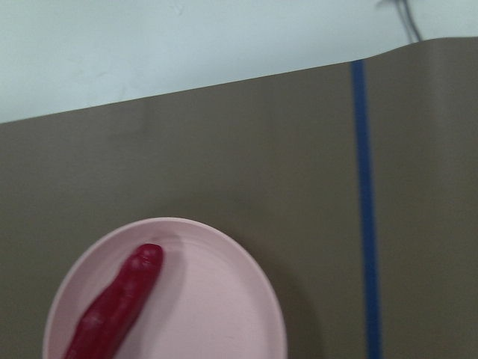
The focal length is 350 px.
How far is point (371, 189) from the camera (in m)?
0.264
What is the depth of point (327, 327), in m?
0.257
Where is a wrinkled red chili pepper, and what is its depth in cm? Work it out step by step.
Pixel: (103, 325)
Edge pixels: (99, 294), (136, 318)
Span in the image = √((136 - 99)² + (318 - 294)²) = 44 px
Actual span ≈ 3.4 cm
Depth = focal length · actual span / span in the image = 350 · 3.4 / 44 = 27.0 cm
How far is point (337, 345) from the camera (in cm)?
25.3
